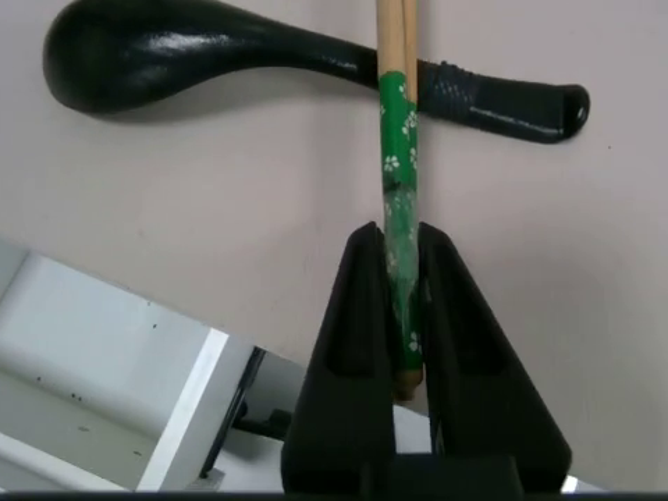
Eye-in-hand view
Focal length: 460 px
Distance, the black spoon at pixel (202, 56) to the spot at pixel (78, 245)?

It's about 6.4 centimetres.

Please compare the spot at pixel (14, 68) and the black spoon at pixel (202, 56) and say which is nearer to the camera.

Looks like the black spoon at pixel (202, 56).

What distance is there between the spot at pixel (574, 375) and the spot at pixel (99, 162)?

Best guess: 14.9 centimetres.

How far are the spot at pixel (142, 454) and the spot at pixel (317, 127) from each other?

46.5 centimetres or so.

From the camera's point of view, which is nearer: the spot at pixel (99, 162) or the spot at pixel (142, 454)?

That's the spot at pixel (99, 162).

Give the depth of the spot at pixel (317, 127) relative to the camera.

Around 13.7 centimetres.

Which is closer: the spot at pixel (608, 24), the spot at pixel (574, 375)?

That's the spot at pixel (574, 375).

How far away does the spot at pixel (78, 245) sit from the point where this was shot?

Estimated at 13.5 centimetres.

